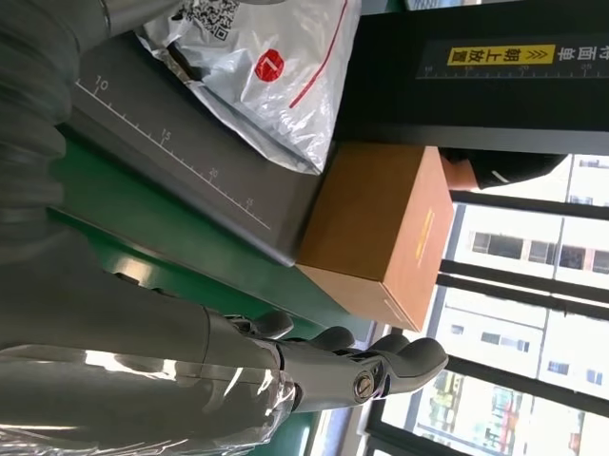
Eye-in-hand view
At which pixel can you see a cardboard box, and how far away, in centimetres?
(383, 229), 45.4 cm
